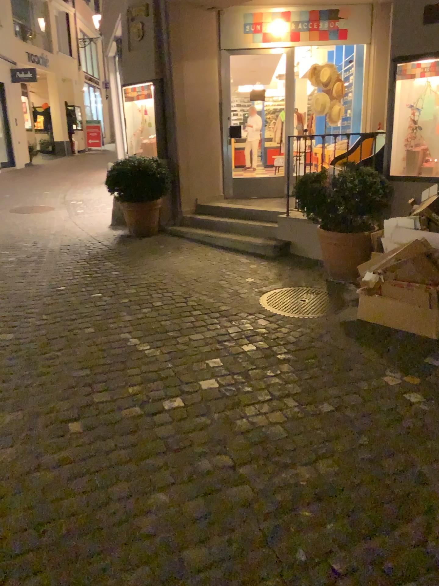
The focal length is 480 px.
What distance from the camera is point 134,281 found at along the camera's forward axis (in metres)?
4.52

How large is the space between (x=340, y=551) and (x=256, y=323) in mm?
2035

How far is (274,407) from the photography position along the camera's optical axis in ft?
8.27

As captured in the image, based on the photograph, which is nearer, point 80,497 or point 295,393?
point 80,497

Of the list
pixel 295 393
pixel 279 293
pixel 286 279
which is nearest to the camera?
pixel 295 393

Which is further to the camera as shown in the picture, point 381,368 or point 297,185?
point 297,185

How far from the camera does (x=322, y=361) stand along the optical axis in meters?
3.00

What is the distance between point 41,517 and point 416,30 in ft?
14.0

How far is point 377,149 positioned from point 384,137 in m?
0.12

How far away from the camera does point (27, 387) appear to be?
8.95 feet

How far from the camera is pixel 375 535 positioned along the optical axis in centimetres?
172

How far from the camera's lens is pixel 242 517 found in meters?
1.81

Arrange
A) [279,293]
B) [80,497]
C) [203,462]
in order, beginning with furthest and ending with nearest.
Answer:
[279,293]
[203,462]
[80,497]

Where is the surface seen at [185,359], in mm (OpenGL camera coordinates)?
(-209, -456, -3035)

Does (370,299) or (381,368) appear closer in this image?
(381,368)

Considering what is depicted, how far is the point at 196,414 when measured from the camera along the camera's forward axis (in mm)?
2469

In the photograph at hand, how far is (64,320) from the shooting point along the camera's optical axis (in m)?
3.63

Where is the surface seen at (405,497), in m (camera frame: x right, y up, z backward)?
(0.73, -0.83, -1.90)

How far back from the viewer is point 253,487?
6.43ft

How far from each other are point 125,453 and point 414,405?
4.89ft

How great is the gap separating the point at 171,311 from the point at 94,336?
68 centimetres

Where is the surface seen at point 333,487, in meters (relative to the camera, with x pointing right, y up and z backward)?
(0.46, -0.81, -1.95)

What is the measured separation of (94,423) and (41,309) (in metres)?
1.75
